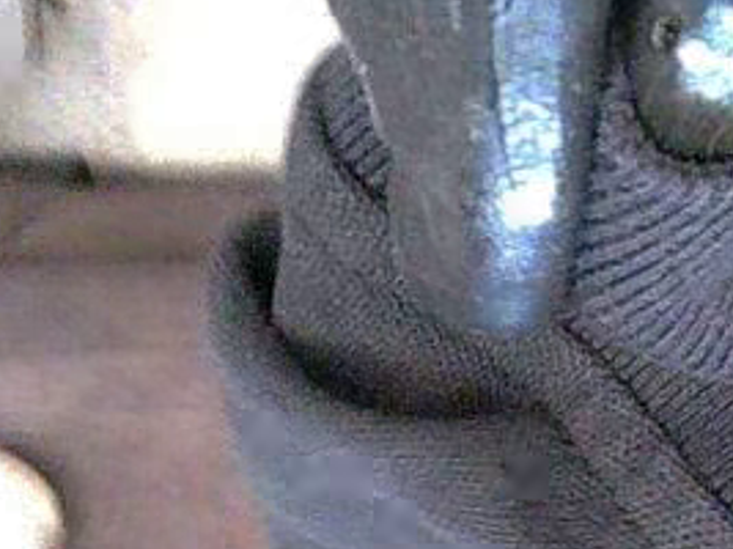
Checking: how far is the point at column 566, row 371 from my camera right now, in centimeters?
~9 centimeters
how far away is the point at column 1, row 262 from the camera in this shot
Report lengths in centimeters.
~81 centimeters
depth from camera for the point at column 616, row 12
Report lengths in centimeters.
~6 centimeters
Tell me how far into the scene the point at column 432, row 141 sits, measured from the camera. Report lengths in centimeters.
~7 centimeters
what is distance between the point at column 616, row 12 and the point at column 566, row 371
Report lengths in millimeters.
~39 millimeters
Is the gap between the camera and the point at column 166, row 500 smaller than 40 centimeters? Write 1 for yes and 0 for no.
0
